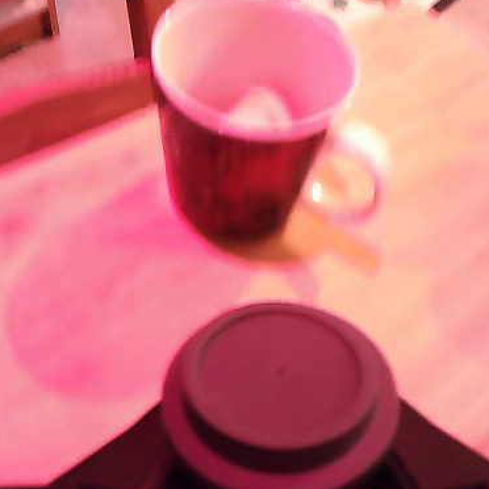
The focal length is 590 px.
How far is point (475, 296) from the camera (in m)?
0.280
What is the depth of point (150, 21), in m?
0.469
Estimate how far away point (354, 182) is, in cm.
30.9
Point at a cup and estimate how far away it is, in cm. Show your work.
Pixel: (280, 401)
Opposite edges: (199, 480), (382, 354)
Size in pixels = √((382 − 199)² + (480 − 354)²) = 222 px
True size ≈ 3.1 cm
Depth = focal length × true size / size in pixels = 590 × 3.1 / 222 = 8.2 cm
